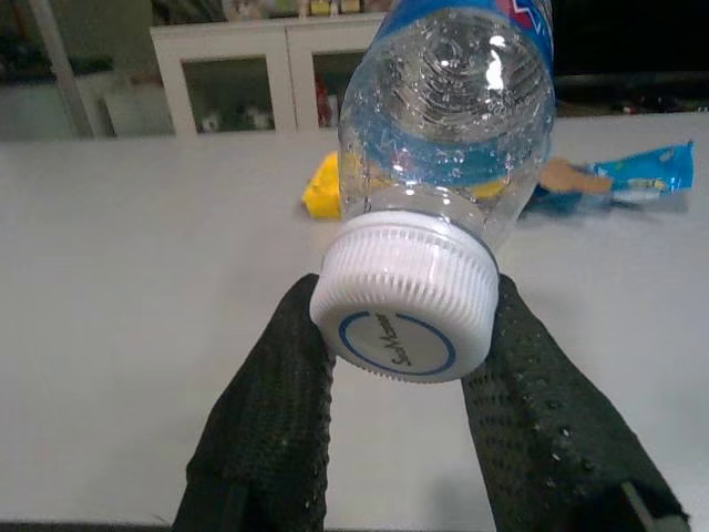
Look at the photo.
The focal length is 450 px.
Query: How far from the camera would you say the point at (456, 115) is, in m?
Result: 0.099 metres.
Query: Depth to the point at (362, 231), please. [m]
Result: 0.074 metres.
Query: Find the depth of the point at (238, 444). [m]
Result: 0.060 metres.
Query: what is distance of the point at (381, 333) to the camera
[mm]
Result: 71 millimetres.
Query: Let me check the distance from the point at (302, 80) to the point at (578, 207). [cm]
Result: 89.1 centimetres.
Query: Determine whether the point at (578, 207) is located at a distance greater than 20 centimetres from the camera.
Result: Yes.
